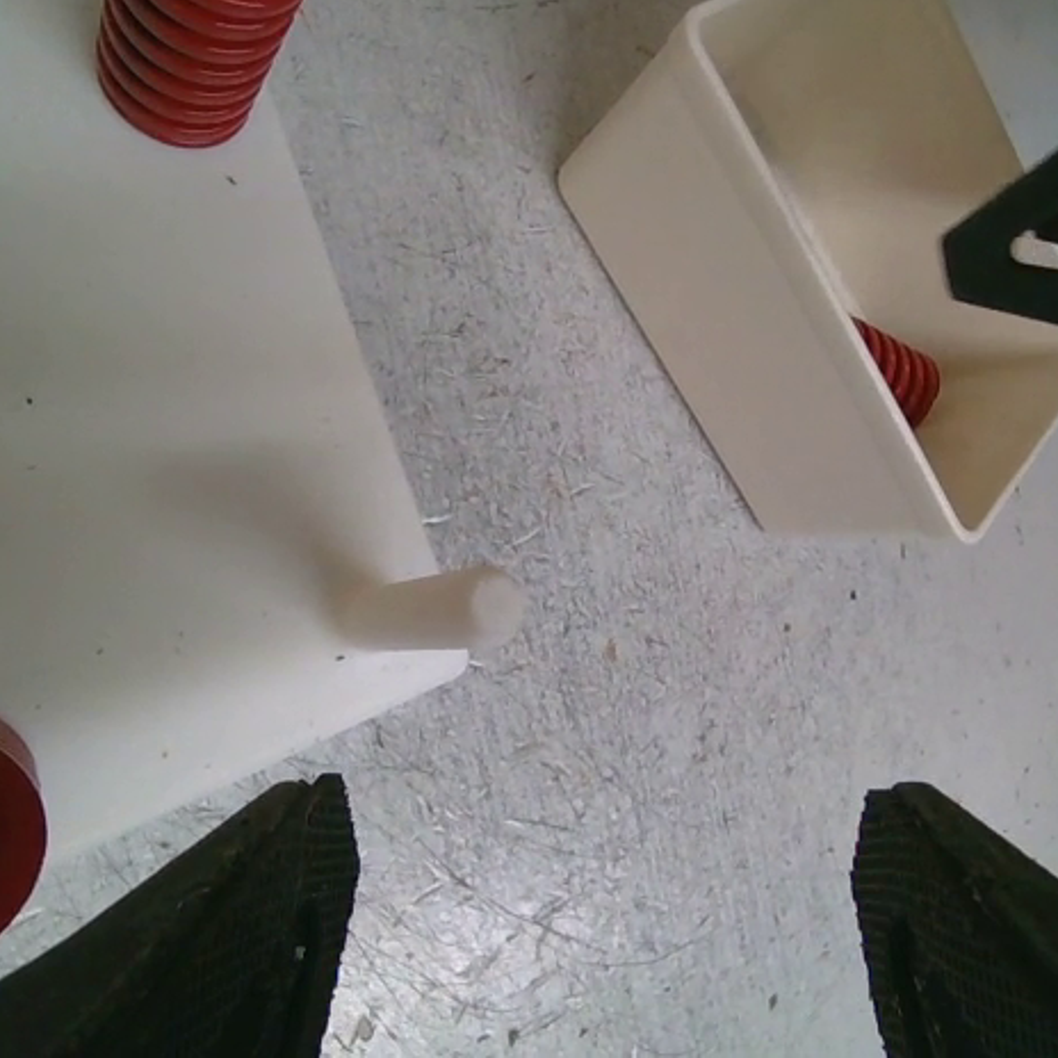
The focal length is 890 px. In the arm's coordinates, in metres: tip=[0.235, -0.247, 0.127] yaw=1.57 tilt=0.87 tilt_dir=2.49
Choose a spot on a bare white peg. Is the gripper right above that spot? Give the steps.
Bare white peg: pixel (432, 612)
Where the gripper would land: (296, 770)
Gap right in the image ≈ 0.003 m
Gap up in the image ≈ 0.030 m
Image right, in the arm's axes = (cos(yaw), sin(yaw)) = (cos(1.57), sin(1.57)) = (0.001, 1.000)
Image up, in the arm's axes = (-sin(yaw), cos(yaw)) = (-1.000, 0.001)
Move = gap right * image right + gap up * image up = 0.003 * (0.001, 1.000) + 0.030 * (-1.000, 0.001) = (-0.030, 0.003) m
Target = tip + move = (0.235, -0.247) + (-0.030, 0.003) = (0.205, -0.244) m
Distance to move = sqrt((-0.030)^2 + 0.003^2) = 0.030 m
Lined up (within 0.02 m)? 0.030 >= 0.02, so no
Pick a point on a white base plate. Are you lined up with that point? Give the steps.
White base plate: pixel (71, 420)
Where the gripper would land: (296, 770)
Gap right in the image ≈ -0.051 m
Gap up in the image ≈ 0.067 m
Image right, in the arm's axes = (cos(yaw), sin(yaw)) = (cos(1.57), sin(1.57)) = (0.001, 1.000)
Image up, in the arm's axes = (-sin(yaw), cos(yaw)) = (-1.000, 0.001)
Move = gap right * image right + gap up * image up = -0.051 * (0.001, 1.000) + 0.067 * (-1.000, 0.001) = (-0.067, -0.051) m
Target = tip + move = (0.235, -0.247) + (-0.067, -0.051) = (0.168, -0.298) m
Distance to move = sqrt((-0.067)^2 + (-0.051)^2) = 0.084 m
Lined up (within 0.02 m)? 0.084 >= 0.02, so no
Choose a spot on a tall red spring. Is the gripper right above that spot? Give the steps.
Tall red spring: pixel (197, 44)
Where the gripper would land: (296, 770)
Gap right in the image ≈ -0.041 m
Gap up in the image ≈ 0.125 m
Image right, in the arm's axes = (cos(yaw), sin(yaw)) = (cos(1.57), sin(1.57)) = (0.001, 1.000)
Image up, in the arm's axes = (-sin(yaw), cos(yaw)) = (-1.000, 0.001)
Move = gap right * image right + gap up * image up = -0.041 * (0.001, 1.000) + 0.125 * (-1.000, 0.001) = (-0.125, -0.041) m
Target = tip + move = (0.235, -0.247) + (-0.125, -0.041) = (0.110, -0.288) m
Distance to move = sqrt((-0.125)^2 + (-0.041)^2) = 0.132 m
Lined up (within 0.02 m)? 0.132 >= 0.02, so no
